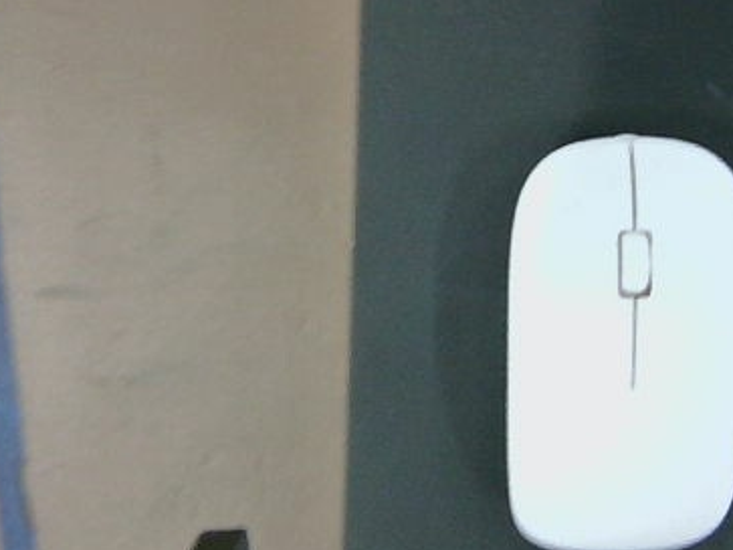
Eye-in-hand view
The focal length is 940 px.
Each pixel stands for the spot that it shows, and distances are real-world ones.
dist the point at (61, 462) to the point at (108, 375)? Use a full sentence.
A straight line from the point at (61, 462) to the point at (108, 375) would be 0.031m long.
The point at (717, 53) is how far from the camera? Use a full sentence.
The image puts the point at (717, 53) at a depth of 0.217m.
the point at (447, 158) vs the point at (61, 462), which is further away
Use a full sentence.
Out of the point at (447, 158) and the point at (61, 462), the one further from the camera is the point at (61, 462).
